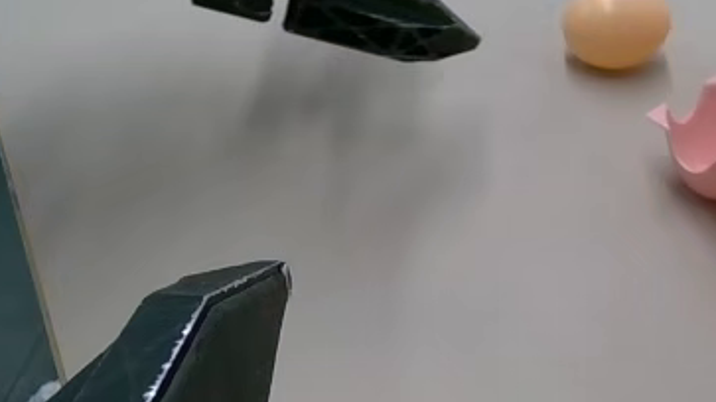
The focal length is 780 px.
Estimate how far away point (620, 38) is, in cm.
33.7
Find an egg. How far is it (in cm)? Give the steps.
Position in the image: (616, 20)
Edges: (563, 26), (671, 26)
Apparent size = 671 − 563 = 108 px
Real size ≈ 4.8 cm
Distance = focal length × real size / apparent size = 780 × 4.8 / 108 = 34.7 cm
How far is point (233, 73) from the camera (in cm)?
33.6
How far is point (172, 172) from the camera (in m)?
0.29
